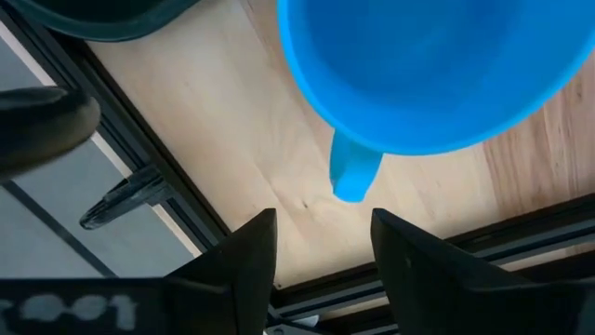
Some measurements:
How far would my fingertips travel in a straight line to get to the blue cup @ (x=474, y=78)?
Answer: The blue cup @ (x=474, y=78) is 3.1 inches away.
